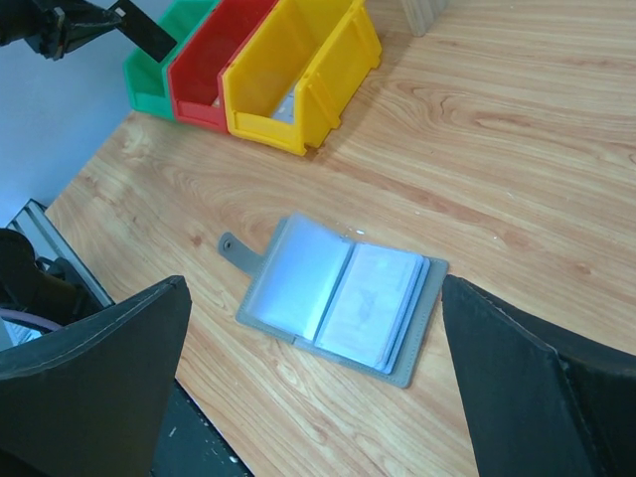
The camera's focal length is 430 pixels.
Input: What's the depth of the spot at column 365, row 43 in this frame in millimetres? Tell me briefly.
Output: I'd say 449mm.
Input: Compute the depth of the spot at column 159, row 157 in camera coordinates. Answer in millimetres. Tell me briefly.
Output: 601mm or so.
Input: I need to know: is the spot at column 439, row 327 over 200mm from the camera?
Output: Yep.
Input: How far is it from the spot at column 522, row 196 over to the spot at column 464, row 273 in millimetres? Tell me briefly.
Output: Somewhere around 78mm.
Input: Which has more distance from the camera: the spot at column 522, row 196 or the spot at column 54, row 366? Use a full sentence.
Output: The spot at column 522, row 196 is the more distant one.
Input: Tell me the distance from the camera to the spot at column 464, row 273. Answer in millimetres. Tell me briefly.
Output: Estimated at 329mm.
